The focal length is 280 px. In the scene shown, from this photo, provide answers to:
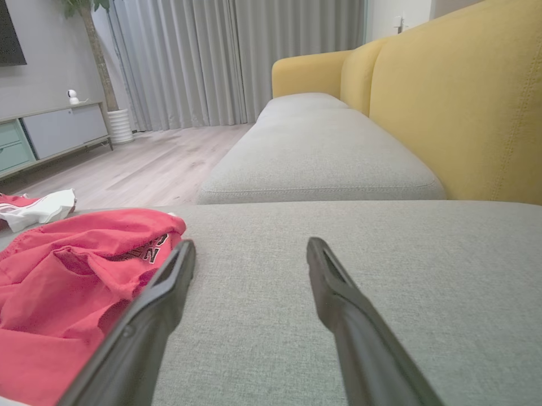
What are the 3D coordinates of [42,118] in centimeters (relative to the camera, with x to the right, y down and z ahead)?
(-177.3, -66.7, 203.1)

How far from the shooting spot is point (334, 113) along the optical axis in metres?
1.30

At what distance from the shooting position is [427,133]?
30.57 inches

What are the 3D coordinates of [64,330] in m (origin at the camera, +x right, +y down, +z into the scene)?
(-0.170, 0.104, 0.204)

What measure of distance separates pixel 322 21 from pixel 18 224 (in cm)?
362.5

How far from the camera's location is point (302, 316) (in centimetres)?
21.8

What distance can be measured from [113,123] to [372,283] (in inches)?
135.04

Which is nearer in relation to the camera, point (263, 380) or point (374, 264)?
point (263, 380)

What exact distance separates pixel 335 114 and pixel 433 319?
116.8 cm

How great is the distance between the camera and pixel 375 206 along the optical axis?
1.367ft

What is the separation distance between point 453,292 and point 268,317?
0.513 feet

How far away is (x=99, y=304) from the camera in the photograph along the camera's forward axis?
21.9 cm

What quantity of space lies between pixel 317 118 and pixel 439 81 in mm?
503

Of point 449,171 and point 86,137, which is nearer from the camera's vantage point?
point 449,171

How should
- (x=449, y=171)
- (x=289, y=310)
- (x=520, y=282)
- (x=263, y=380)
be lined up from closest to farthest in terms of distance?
(x=263, y=380)
(x=289, y=310)
(x=520, y=282)
(x=449, y=171)

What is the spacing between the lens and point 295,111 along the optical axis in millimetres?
1502

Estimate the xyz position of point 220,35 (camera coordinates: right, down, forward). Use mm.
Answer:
(-600, -1970, 3363)

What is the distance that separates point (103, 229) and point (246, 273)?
162 mm

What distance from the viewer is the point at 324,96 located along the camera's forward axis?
2186mm

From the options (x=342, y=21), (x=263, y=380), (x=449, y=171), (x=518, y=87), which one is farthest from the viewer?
(x=342, y=21)

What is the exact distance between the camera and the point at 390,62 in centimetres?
116.3

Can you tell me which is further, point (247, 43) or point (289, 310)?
point (247, 43)

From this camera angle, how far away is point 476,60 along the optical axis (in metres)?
0.58
